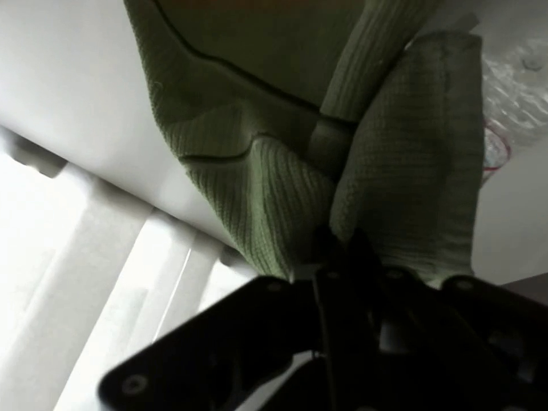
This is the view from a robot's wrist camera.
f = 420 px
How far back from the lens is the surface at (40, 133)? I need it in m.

0.615 m

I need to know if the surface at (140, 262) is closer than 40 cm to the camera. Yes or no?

no

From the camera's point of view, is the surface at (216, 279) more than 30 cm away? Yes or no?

yes

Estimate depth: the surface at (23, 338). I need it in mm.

601 mm

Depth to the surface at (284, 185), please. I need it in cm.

16.2 cm

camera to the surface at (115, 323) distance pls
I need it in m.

0.681 m

